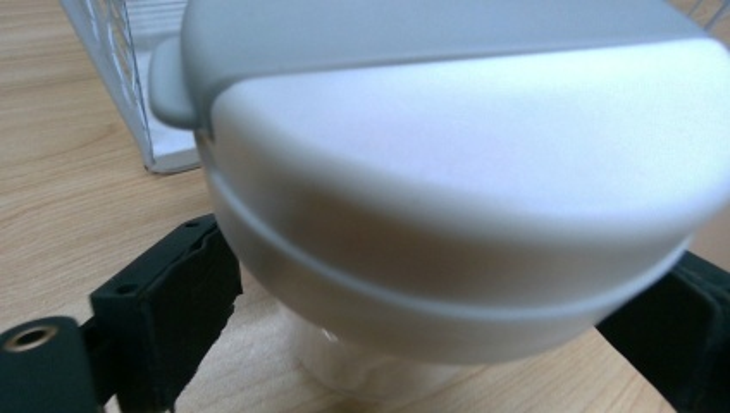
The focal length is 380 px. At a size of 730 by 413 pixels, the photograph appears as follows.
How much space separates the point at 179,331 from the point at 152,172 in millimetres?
135

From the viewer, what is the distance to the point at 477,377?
13.6 centimetres

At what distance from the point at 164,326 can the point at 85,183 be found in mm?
146

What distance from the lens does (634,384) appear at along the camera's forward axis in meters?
0.140

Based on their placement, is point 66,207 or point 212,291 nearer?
point 212,291

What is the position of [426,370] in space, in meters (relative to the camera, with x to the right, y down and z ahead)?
(0.022, 0.060, 0.136)

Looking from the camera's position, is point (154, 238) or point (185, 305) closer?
point (185, 305)

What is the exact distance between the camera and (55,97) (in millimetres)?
200

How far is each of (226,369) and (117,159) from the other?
0.386 ft

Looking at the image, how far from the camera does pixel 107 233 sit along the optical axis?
0.510 feet

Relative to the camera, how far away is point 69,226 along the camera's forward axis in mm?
156

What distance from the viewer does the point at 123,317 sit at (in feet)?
0.190

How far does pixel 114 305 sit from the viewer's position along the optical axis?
0.189 ft

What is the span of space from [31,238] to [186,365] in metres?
0.132

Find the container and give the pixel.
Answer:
[448, 191]

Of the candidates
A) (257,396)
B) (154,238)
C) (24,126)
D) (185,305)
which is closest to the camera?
(185,305)

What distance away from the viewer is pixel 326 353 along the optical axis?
0.136 metres

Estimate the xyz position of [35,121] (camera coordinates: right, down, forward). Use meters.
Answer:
(-0.167, -0.043, 0.188)
